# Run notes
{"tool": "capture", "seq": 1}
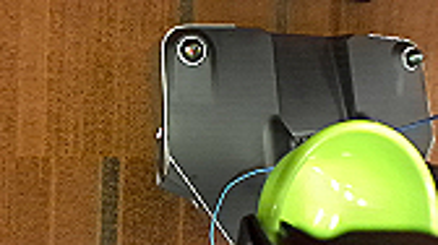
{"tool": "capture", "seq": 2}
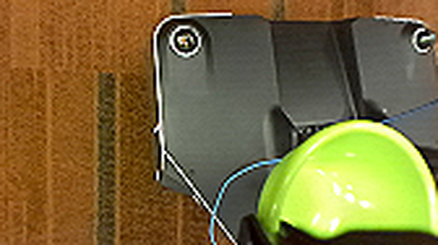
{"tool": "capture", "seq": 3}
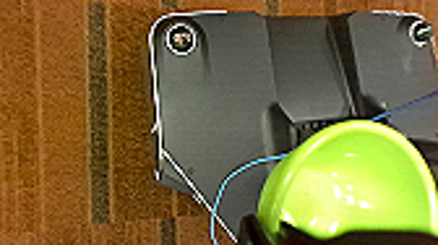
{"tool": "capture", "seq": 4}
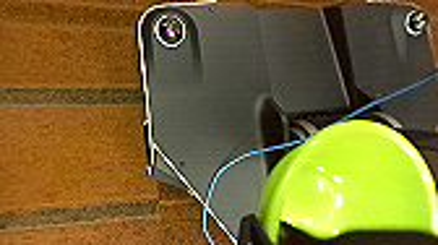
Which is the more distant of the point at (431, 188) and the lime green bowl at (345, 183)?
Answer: lime green bowl at (345, 183)
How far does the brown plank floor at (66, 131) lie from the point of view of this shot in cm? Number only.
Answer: 64.8
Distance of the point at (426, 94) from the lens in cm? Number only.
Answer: 52.0
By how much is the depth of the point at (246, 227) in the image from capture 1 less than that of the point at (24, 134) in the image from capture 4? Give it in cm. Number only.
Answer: 49.9
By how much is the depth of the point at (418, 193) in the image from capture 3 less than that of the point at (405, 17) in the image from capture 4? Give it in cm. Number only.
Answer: 39.9
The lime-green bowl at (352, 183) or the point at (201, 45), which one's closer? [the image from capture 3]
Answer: lime-green bowl at (352, 183)
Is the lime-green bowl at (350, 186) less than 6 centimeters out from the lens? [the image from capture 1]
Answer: no
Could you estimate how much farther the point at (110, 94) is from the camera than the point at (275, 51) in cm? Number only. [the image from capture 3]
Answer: 17.2
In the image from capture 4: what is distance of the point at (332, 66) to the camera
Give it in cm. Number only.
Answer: 51.7
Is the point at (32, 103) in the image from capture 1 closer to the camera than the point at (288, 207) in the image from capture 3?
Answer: no
